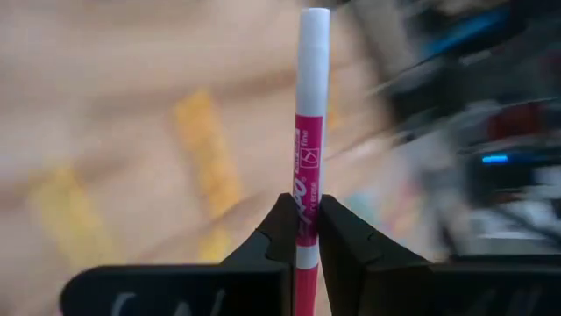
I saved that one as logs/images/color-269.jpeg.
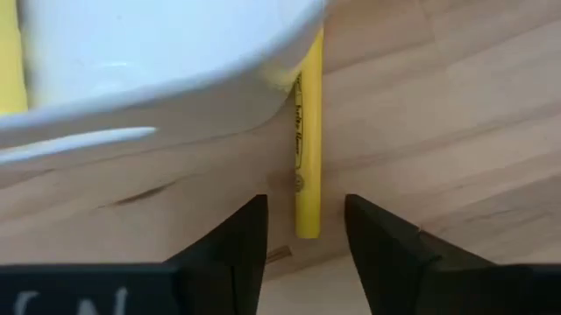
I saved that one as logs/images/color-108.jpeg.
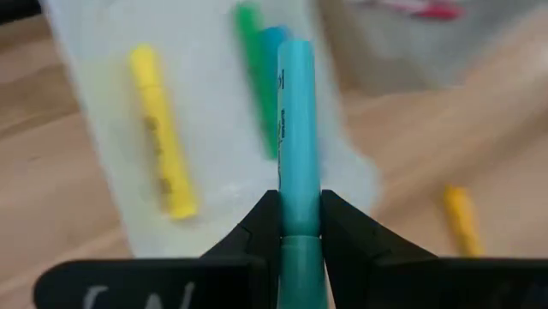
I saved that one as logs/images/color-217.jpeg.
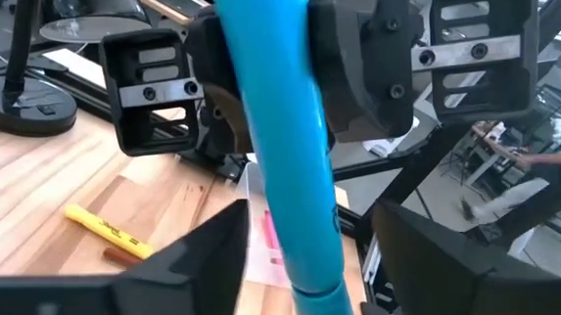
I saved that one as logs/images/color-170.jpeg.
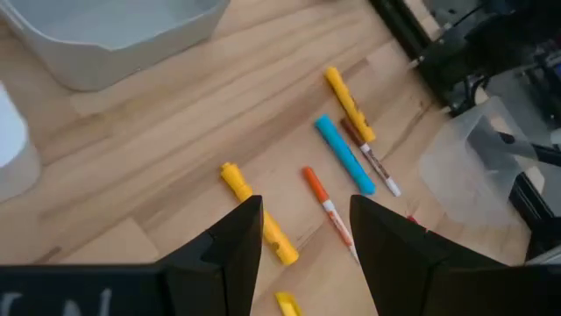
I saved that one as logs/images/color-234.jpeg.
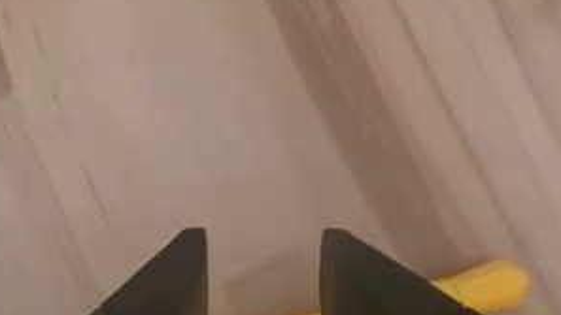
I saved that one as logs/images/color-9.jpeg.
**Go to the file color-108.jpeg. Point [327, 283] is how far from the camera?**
Approximately 10.9 cm.

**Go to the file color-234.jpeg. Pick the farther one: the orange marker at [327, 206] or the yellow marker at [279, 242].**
That would be the orange marker.

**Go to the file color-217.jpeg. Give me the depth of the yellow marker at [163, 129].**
It's about 18.8 cm away.

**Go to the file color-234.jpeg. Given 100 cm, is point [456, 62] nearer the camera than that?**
yes

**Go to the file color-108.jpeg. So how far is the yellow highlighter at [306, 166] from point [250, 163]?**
Around 2.2 cm, point to point.

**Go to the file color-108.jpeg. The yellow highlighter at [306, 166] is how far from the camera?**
The depth is 10.6 cm.

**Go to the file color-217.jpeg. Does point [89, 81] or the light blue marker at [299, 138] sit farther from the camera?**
I think point [89, 81].

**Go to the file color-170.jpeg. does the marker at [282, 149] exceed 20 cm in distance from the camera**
no

